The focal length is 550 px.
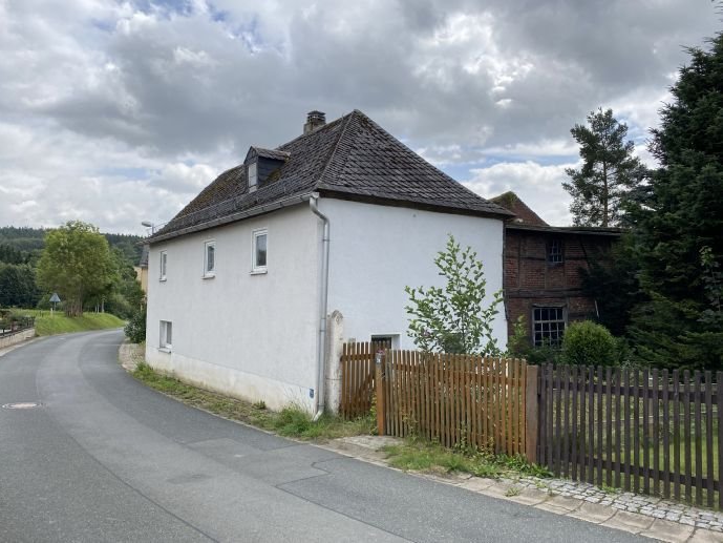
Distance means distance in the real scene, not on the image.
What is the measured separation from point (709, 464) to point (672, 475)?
400 mm

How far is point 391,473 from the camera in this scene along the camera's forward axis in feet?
23.9

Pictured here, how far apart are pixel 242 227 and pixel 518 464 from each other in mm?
9028

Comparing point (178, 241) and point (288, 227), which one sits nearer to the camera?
point (288, 227)

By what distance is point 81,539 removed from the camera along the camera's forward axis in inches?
200

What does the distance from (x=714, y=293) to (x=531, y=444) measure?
6.70 m

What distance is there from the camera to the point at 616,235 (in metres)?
19.3

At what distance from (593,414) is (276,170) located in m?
11.3

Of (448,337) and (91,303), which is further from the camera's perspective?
(91,303)

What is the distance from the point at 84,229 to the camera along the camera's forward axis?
58.2 m

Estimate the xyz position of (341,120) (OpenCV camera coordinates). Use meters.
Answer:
(-0.56, -4.21, 15.22)

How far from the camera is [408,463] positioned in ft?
24.8

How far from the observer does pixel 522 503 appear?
19.9 ft

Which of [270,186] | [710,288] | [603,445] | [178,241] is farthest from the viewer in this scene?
[178,241]

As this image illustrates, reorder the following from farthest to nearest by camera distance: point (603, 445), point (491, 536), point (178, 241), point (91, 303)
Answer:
point (91, 303), point (178, 241), point (603, 445), point (491, 536)

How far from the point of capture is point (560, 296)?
1829 centimetres

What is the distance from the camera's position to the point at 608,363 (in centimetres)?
1495

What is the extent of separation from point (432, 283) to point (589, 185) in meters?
23.4

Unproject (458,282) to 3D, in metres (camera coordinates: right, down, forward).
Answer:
(1.63, 0.18, 9.24)

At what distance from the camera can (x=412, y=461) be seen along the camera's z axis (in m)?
7.58

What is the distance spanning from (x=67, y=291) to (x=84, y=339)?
841 inches

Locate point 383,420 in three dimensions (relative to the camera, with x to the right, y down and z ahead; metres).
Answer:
(0.38, 2.58, 9.47)

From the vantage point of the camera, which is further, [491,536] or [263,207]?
[263,207]
